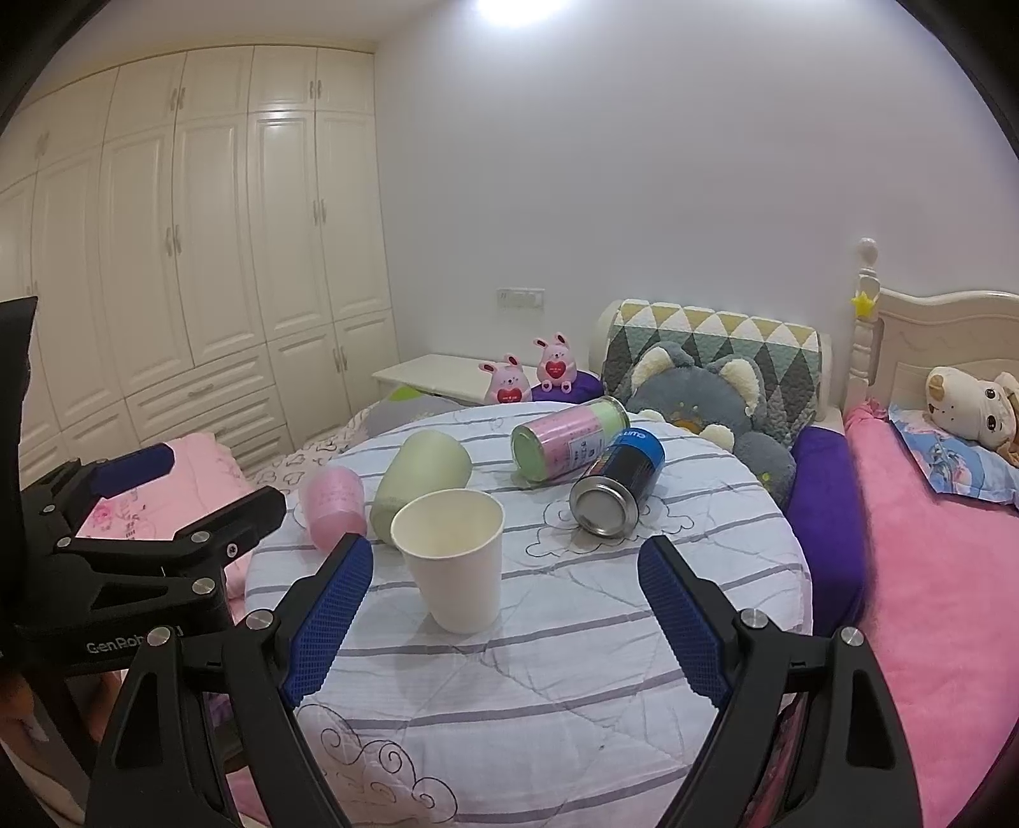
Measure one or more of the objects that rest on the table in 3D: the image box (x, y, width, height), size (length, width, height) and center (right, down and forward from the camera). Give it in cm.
white paper cup: [391, 489, 113, 145], [7.1, 6.9, 8.1], [-3.5, 10.4, 25.3] cm

